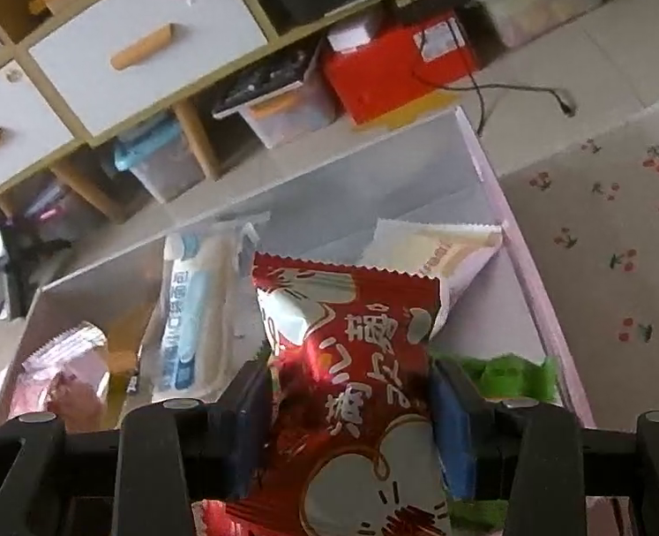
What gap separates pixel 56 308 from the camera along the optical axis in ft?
1.12

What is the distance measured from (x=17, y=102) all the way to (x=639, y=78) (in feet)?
3.23

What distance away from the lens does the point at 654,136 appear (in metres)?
0.27

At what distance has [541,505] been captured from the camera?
0.227ft

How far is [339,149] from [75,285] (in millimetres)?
746

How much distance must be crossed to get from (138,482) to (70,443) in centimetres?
1.9

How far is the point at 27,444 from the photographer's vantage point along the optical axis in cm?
8.0

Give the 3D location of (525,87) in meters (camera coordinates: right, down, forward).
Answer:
(0.284, -0.259, 0.902)

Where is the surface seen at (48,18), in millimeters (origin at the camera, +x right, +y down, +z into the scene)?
(-447, -384, 921)

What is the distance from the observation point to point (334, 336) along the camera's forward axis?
0.13 meters

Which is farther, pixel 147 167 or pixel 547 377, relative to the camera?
pixel 147 167

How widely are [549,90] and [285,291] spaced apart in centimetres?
83.7

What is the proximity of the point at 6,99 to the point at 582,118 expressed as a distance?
0.92 metres

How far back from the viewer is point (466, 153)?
0.29 m

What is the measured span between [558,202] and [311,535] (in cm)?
20.7

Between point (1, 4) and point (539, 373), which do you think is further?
point (1, 4)

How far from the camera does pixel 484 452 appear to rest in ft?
0.30

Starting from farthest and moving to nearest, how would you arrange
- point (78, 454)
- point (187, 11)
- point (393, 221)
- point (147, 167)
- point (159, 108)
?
point (147, 167) → point (159, 108) → point (187, 11) → point (393, 221) → point (78, 454)

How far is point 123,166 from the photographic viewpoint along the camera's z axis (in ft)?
3.76

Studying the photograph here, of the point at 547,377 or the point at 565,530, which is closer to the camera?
the point at 565,530

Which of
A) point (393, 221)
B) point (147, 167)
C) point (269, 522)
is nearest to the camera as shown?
point (269, 522)

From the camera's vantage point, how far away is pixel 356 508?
0.12 m

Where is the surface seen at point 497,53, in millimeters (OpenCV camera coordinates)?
(270, -342, 994)
